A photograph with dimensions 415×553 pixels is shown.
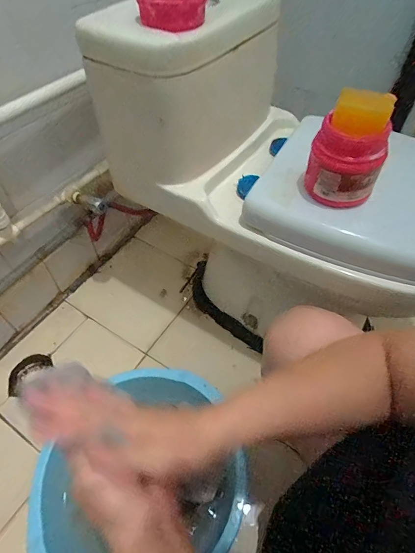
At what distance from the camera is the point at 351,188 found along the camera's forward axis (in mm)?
466

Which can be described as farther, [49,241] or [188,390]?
[49,241]

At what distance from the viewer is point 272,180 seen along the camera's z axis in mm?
600

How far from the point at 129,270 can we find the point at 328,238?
2.245ft

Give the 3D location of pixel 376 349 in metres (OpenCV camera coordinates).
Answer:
(0.170, 0.073, 0.336)

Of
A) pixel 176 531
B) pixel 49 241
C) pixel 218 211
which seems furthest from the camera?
pixel 49 241

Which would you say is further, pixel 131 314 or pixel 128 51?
pixel 131 314

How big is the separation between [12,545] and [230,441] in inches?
25.45

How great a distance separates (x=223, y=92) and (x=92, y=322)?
0.667 m

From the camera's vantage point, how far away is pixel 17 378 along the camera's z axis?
82.7cm

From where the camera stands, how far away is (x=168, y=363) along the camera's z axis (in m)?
0.867

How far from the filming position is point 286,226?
0.516m

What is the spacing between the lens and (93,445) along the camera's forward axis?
0.880 ft

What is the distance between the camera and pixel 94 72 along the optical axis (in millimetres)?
512

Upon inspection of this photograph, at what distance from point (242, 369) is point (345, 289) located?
38.9cm

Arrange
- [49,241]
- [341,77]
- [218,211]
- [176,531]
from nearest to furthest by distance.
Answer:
[176,531] < [218,211] < [341,77] < [49,241]

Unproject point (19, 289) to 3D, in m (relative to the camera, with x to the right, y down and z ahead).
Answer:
(-0.462, 0.031, 0.825)

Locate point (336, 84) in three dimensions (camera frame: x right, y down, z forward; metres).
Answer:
(0.279, -0.414, 0.722)

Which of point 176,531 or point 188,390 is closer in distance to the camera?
point 176,531

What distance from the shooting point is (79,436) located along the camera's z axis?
270 mm

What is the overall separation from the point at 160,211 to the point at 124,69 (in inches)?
9.97

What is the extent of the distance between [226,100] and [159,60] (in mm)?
344

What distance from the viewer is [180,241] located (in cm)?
106.1
